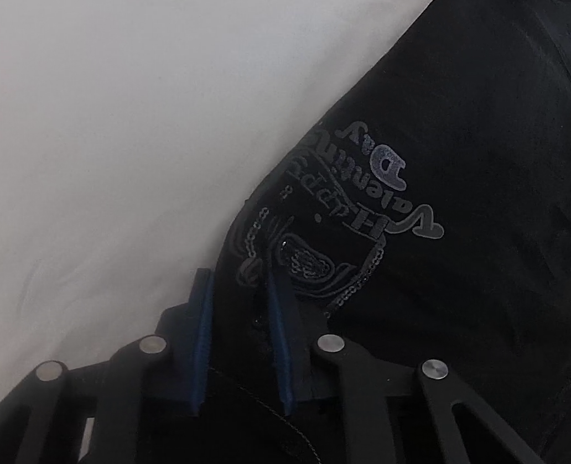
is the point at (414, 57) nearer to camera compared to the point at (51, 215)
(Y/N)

N

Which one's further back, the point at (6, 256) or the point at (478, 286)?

the point at (478, 286)

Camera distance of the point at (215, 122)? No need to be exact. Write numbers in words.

one hundred fifty-six millimetres

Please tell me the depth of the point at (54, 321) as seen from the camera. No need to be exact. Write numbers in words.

one hundred twenty-six millimetres

